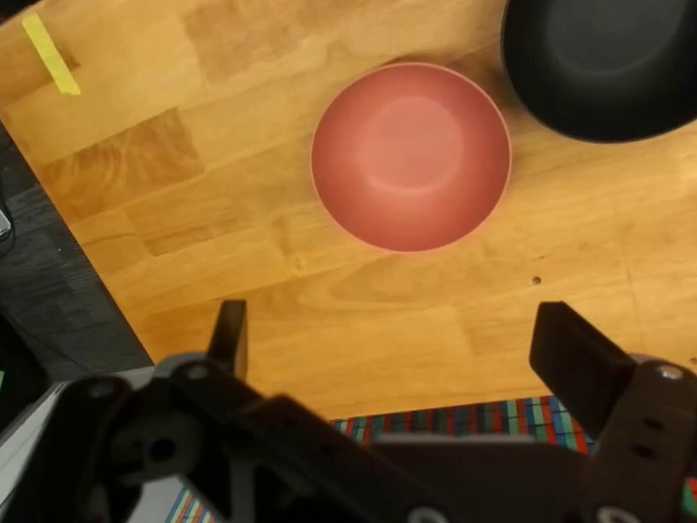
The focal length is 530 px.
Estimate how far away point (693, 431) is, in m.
0.090
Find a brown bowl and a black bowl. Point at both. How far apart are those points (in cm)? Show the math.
Brown bowl: pixel (410, 155), depth ≈ 52.2 cm
Black bowl: pixel (616, 65), depth ≈ 43.4 cm
Offset in the image plane ≈ 15.7 cm
Depth offset = 52.2 - 43.4 = 8.8 cm
Total distance = sqrt(offset in the image plane^2 + depth offset^2) = sqrt(15.7^2 + 8.8^2) = 18.0 cm
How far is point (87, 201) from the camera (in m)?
0.667
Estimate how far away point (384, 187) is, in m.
0.539
